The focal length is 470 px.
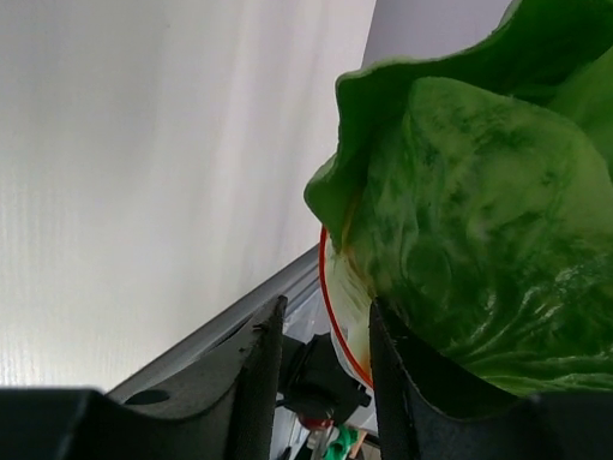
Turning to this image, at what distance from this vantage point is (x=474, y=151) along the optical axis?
0.109m

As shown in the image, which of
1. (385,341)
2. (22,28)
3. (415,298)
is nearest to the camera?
(385,341)

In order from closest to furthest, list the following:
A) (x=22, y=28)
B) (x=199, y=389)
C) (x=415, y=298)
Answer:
(x=199, y=389)
(x=415, y=298)
(x=22, y=28)

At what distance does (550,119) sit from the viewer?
0.100m

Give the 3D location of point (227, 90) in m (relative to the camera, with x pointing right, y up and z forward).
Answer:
(-0.059, 0.104, 0.353)

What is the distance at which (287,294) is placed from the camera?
0.645m

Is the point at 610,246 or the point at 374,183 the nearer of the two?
the point at 610,246

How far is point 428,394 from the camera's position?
0.234 feet

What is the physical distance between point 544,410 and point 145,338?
0.355m

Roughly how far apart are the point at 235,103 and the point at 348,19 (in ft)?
0.843

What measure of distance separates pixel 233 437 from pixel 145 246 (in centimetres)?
26.3

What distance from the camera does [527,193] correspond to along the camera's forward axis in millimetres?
101

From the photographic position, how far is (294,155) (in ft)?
1.720

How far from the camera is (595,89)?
10.8cm

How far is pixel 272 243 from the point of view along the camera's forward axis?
545 millimetres

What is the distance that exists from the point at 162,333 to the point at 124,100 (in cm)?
19.1

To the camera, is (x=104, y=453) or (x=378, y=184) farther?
(x=378, y=184)

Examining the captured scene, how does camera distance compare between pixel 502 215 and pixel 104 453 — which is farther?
pixel 502 215

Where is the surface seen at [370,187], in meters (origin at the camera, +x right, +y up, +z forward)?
(0.020, 0.013, 0.145)

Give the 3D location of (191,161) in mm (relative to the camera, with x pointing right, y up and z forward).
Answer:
(-82, 49, 337)

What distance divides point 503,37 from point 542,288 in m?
0.063

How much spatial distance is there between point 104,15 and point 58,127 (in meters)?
0.059

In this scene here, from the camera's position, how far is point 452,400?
0.068 m
